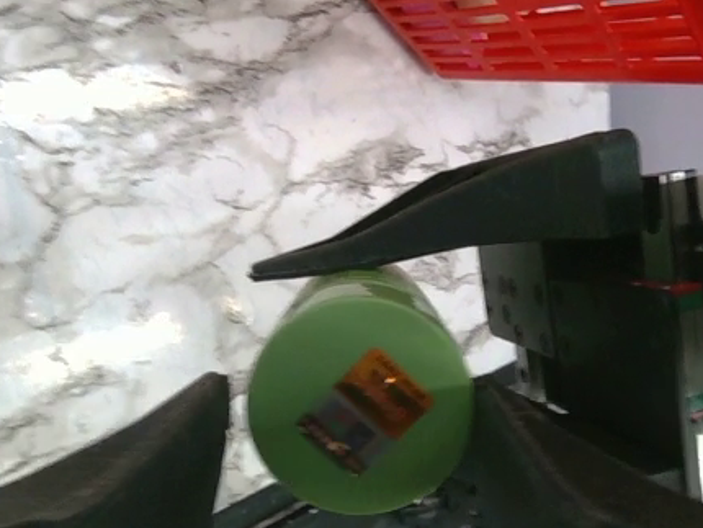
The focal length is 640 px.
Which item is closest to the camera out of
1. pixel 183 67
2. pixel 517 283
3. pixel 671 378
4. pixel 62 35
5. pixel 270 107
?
pixel 671 378

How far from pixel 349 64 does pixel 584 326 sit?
33.4cm

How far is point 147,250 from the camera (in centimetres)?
37.0

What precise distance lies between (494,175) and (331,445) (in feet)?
0.240

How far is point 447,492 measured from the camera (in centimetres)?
55.2

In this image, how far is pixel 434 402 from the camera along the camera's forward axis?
5.28 inches

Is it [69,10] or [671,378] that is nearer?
[671,378]

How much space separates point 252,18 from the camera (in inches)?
15.86

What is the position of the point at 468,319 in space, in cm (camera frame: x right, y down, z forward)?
(10.4, 5.0, 56.3)

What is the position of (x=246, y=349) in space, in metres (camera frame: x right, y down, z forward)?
(-0.068, 0.056, 0.417)

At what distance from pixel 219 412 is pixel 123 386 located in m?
0.255

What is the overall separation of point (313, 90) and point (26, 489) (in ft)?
1.255

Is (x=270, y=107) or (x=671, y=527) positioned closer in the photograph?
(x=671, y=527)

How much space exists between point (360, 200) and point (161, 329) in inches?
6.78

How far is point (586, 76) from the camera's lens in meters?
0.403

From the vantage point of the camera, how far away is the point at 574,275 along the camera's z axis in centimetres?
16.7

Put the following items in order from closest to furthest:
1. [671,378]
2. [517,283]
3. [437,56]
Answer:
[671,378]
[517,283]
[437,56]

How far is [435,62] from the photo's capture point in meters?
0.484

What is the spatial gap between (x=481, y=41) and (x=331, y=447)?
1.181 feet

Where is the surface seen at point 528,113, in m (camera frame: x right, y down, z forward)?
(0.164, -0.138, 0.595)

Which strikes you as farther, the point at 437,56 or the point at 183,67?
the point at 437,56

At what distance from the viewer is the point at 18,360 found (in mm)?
329

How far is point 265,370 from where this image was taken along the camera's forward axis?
0.439 ft
